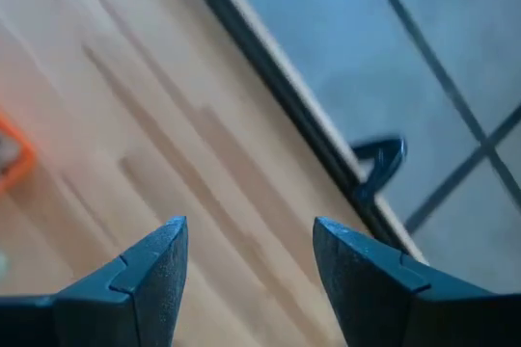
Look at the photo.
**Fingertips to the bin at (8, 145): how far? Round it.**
10 in.

